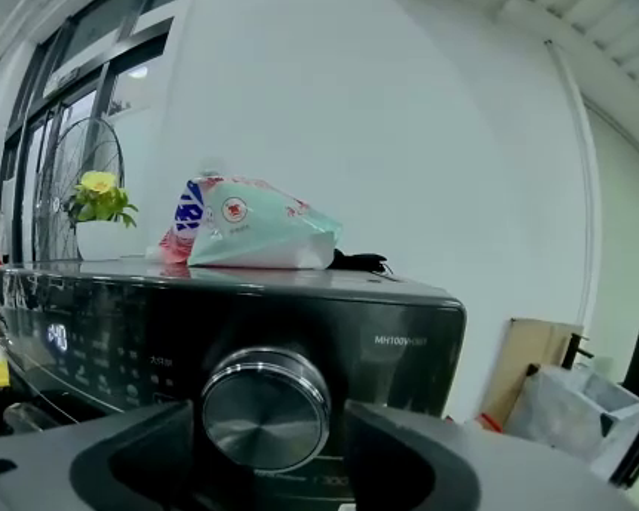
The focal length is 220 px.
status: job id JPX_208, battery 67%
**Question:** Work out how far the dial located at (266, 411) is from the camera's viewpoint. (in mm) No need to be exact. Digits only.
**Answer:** 82

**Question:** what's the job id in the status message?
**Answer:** JPX_208

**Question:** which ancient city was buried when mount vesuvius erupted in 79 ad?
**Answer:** pompeii

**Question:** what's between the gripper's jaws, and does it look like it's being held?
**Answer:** the round knob on the machine's front panel is between the jaws, but it doesn't look clearly gripped.

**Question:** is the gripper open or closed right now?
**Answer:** it's open, with a gap between the two jaws.

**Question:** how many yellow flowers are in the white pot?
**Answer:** just one

